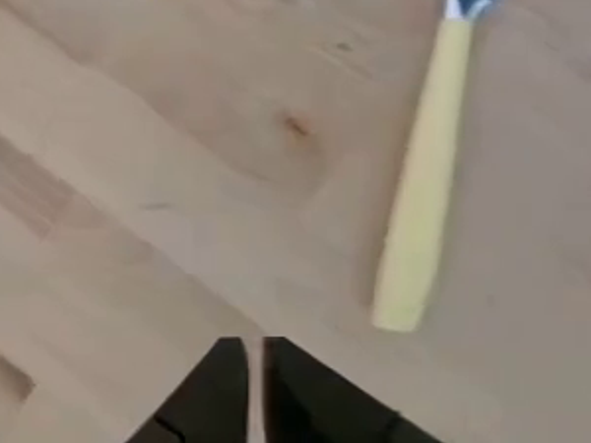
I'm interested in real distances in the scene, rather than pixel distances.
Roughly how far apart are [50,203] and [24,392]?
0.100m

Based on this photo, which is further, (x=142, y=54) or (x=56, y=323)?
(x=56, y=323)

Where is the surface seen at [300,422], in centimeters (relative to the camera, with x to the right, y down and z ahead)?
(0.0, 2.5, 7.9)

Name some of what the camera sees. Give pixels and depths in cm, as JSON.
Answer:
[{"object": "knife", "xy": [428, 172], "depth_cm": 23.5}]

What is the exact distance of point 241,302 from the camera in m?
0.259

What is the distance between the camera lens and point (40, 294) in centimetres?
26.8

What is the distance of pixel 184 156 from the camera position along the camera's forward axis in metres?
0.242

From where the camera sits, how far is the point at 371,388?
0.265m

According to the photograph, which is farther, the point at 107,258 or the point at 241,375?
the point at 107,258

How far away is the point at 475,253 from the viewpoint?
0.796 feet

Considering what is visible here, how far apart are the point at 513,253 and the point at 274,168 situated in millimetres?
90

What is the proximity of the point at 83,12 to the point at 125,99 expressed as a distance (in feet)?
0.113

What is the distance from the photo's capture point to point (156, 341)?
0.883 feet

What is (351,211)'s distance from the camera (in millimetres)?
242

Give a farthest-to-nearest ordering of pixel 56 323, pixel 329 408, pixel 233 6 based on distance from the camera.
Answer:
pixel 56 323 → pixel 233 6 → pixel 329 408

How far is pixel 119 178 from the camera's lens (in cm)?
24.8

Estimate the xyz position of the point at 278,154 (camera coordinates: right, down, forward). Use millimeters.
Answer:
(-7, -24, 238)

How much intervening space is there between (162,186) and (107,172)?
0.023 m
